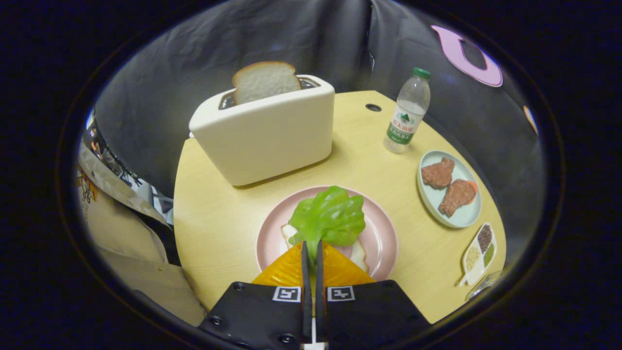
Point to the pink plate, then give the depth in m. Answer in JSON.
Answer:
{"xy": [384, 238], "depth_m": 0.205}

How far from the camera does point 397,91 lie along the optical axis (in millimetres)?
482

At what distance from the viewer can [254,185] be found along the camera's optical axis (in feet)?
0.91

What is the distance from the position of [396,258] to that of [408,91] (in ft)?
1.02

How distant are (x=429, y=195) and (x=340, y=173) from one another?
191mm

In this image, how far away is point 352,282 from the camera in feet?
0.25

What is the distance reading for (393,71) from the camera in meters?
0.42

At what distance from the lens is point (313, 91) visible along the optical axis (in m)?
0.17

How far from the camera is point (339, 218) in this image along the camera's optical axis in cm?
14.9

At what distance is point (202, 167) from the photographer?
30.4 centimetres

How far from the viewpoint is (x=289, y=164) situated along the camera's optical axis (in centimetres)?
26.6

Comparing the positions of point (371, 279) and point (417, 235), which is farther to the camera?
point (417, 235)

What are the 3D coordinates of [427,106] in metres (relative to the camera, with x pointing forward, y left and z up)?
(0.199, -0.201, 0.152)

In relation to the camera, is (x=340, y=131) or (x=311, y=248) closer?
(x=311, y=248)

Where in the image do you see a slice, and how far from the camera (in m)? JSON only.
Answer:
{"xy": [265, 81], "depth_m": 0.171}

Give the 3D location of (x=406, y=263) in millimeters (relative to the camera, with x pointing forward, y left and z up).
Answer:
(195, -151, -154)

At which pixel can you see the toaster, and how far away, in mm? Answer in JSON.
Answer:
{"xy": [265, 131], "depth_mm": 189}

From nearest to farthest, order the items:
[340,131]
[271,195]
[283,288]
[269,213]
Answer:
1. [283,288]
2. [269,213]
3. [271,195]
4. [340,131]

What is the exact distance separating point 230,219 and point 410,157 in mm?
399

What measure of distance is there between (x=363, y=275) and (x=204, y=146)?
0.23m
